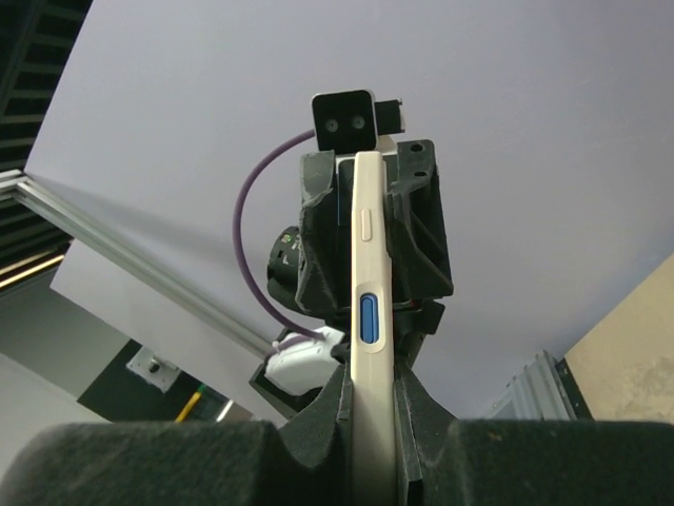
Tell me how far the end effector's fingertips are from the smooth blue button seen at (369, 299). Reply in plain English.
The distance from the fingertips to the smooth blue button seen at (369, 299) is 26 millimetres.

